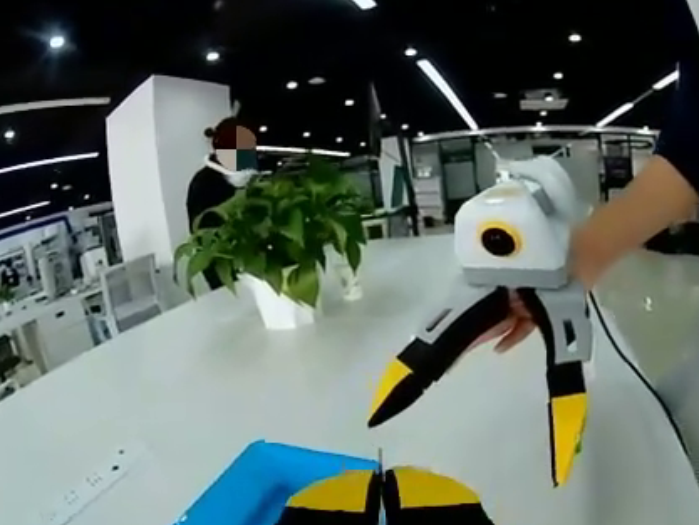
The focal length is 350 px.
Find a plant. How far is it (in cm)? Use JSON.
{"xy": [274, 233], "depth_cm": 57.2}
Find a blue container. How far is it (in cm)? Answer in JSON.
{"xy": [235, 514], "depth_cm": 23.5}
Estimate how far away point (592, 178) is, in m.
4.82
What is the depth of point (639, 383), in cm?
34.2
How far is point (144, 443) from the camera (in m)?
0.35
